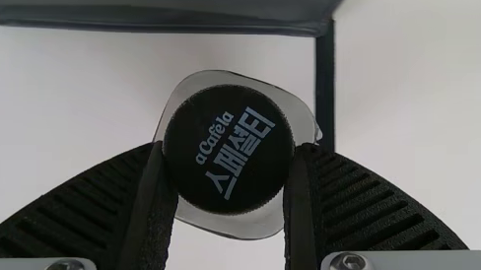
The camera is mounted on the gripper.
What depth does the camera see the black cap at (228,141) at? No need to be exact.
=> 11 cm
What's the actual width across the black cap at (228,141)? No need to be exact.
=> 4 cm
